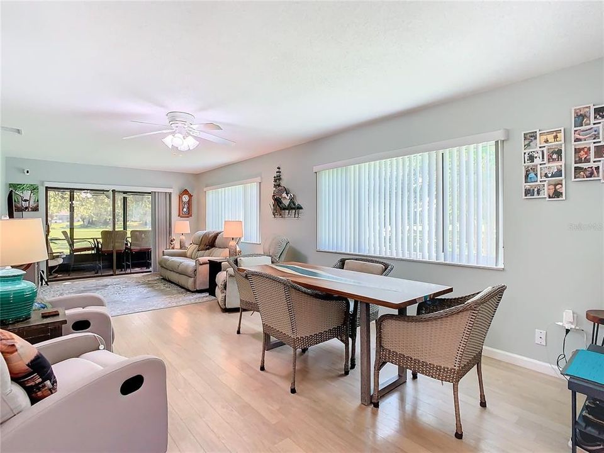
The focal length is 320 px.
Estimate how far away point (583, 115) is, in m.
2.408
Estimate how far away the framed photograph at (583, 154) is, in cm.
240.6
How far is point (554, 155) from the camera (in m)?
2.535
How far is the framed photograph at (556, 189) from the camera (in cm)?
254.1
